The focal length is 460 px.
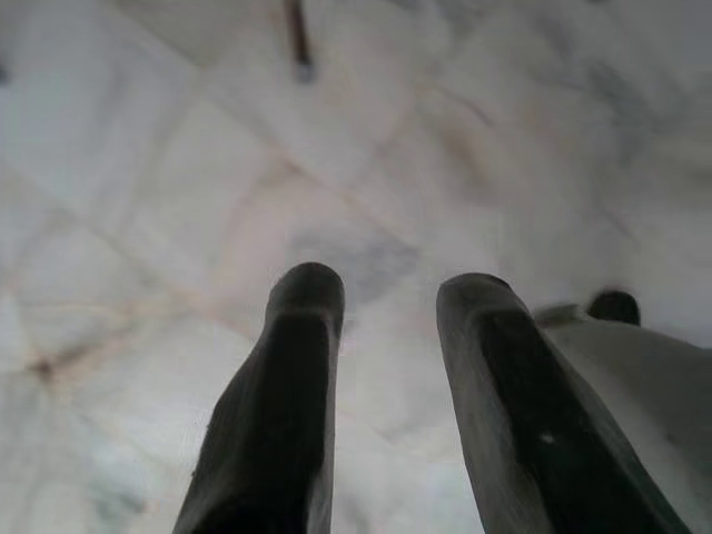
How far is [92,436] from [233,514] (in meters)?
0.722

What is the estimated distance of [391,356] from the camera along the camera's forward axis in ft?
2.021

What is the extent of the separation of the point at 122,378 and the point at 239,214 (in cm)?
29.1

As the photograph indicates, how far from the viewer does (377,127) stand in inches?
23.97

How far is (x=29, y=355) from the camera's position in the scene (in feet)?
2.143

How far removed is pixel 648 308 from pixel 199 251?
61.1cm

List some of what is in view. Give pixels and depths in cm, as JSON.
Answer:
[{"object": "pale marble floor", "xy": [167, 135], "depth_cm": 63.7}]

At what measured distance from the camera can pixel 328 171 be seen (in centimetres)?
61.4

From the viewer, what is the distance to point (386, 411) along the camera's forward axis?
618mm

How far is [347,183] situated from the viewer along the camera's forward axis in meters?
0.613

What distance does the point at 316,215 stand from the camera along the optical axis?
0.617 meters

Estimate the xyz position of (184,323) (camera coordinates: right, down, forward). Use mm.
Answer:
(-246, 82, 635)

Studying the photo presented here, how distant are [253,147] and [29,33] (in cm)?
50.4

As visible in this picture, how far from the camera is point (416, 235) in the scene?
0.610 m

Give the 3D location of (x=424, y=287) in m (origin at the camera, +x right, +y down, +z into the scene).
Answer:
(0.087, 0.031, 0.611)
